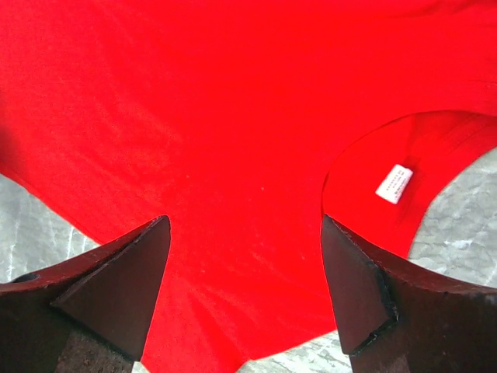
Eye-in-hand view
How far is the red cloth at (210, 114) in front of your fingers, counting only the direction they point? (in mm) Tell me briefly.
About 160 millimetres along the axis.
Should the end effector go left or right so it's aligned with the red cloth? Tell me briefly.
From what I can see, left.
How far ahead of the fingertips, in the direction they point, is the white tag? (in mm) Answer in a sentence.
That'd be 56 millimetres.
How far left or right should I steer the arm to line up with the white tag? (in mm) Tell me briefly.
Just about 102 millimetres to the right.
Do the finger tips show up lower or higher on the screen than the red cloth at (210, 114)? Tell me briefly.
The finger tips are lower in the image.
